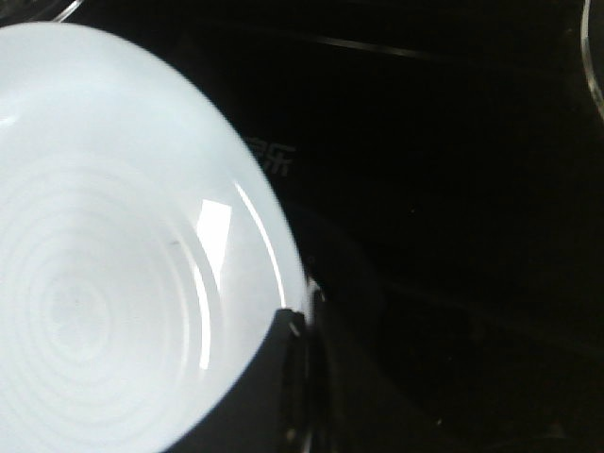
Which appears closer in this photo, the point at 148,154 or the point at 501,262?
the point at 148,154

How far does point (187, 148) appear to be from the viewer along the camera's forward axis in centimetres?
13.4

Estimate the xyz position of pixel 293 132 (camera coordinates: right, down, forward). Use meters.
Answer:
(-0.002, -0.040, 0.223)

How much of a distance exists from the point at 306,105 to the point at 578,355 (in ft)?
0.503

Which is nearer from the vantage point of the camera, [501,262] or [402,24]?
[501,262]

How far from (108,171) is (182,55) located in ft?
0.426

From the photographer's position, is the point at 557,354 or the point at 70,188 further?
the point at 557,354

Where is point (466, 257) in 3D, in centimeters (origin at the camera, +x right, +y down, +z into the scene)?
(6.8, 1.7, 19.1)

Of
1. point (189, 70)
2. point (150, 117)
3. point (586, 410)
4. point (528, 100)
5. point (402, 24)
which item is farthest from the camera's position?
point (189, 70)

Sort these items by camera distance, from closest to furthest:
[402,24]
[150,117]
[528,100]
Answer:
[150,117] → [528,100] → [402,24]

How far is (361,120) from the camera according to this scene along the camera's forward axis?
215mm

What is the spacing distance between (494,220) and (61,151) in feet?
0.530

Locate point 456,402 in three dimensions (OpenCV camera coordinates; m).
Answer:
(0.060, 0.072, 0.180)

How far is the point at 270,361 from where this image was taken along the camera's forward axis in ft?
0.283

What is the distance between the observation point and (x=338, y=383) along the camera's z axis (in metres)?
0.079

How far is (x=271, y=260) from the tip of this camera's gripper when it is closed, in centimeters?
2.5

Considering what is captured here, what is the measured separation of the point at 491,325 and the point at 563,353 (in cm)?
2.6

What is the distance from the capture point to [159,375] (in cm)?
13.7

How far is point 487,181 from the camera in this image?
19.5cm

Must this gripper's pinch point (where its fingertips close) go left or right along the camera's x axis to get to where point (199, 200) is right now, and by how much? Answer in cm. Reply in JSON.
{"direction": "left", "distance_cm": 3.2}

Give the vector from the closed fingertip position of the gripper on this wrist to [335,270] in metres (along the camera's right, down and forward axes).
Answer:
(0.013, -0.008, 0.087)

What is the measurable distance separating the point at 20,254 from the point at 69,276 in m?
0.019

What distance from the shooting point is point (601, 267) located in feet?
0.580

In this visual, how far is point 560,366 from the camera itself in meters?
0.173

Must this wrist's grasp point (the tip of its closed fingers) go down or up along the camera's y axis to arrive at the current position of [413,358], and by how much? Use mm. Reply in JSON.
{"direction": "down", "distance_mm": 25}

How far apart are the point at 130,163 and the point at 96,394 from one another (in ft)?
0.231

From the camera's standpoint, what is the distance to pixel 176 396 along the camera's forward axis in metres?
0.136
